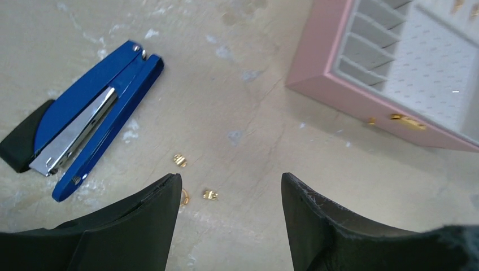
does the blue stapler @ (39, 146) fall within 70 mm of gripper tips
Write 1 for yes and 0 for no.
0
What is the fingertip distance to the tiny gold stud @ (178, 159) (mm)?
122 mm.
